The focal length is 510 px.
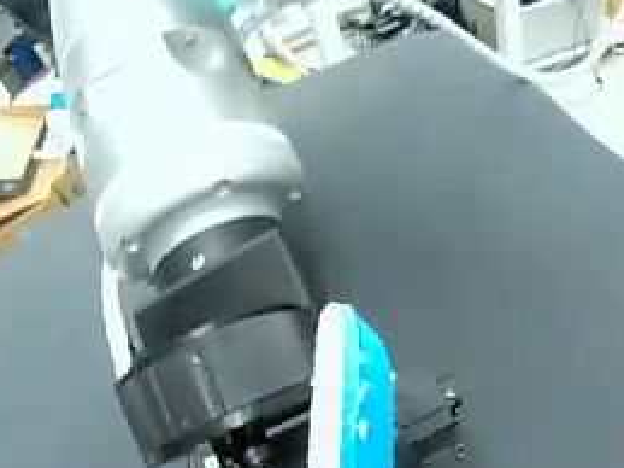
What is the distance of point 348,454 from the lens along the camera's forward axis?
9.6 centimetres

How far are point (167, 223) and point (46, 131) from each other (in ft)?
4.089

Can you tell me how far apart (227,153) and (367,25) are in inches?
75.36

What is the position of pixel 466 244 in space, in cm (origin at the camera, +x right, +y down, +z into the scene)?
(9.2, 0.5, 29.8)

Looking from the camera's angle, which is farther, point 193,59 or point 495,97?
point 495,97

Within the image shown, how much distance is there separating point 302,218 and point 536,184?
6.30 inches

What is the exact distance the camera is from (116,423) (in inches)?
11.64

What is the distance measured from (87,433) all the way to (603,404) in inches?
12.33

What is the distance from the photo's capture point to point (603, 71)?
1547mm

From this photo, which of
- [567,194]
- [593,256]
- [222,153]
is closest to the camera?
[222,153]

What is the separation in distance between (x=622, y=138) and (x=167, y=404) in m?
1.581

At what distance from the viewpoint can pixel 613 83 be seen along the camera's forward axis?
4.904 ft

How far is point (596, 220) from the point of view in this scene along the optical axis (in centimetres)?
28.1

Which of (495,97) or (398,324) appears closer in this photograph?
(398,324)

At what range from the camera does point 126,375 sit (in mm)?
139

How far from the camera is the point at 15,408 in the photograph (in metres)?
0.337

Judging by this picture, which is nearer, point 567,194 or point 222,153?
point 222,153

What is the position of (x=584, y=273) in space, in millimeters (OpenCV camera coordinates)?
(154, 18, 260)

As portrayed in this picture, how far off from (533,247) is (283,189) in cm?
16.2

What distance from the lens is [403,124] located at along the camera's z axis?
390mm

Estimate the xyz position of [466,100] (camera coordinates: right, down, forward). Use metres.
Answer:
(0.120, -0.112, 0.389)

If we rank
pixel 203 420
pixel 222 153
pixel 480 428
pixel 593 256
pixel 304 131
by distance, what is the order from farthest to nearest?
1. pixel 304 131
2. pixel 593 256
3. pixel 480 428
4. pixel 222 153
5. pixel 203 420

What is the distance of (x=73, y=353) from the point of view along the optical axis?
351mm
